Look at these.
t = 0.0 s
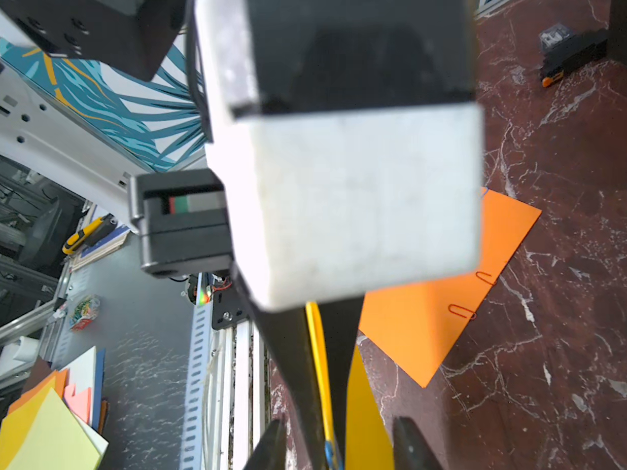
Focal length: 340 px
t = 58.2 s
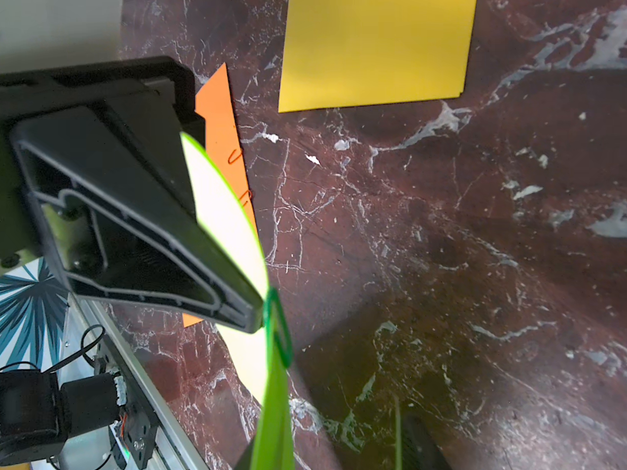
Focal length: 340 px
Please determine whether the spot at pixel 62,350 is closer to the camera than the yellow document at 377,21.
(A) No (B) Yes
(A)
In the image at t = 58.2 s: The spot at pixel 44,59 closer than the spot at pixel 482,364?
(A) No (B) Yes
(B)
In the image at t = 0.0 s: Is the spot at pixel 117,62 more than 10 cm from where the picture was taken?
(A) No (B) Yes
(B)
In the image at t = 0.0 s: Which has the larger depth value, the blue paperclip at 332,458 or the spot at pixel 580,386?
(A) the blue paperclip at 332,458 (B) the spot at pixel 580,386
(B)
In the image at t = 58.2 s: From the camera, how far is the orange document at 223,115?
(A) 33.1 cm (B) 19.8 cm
(A)
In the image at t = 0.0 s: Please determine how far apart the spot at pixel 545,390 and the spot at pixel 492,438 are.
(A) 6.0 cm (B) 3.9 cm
(A)
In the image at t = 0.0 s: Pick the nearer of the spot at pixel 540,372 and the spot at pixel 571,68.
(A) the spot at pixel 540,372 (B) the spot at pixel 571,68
(A)
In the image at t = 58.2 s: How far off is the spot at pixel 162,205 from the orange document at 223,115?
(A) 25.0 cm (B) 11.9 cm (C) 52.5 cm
(A)
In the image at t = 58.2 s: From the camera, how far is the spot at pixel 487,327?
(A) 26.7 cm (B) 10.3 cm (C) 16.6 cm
(C)
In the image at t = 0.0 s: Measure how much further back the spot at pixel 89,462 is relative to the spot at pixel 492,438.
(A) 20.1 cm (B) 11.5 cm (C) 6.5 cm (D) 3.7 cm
(A)
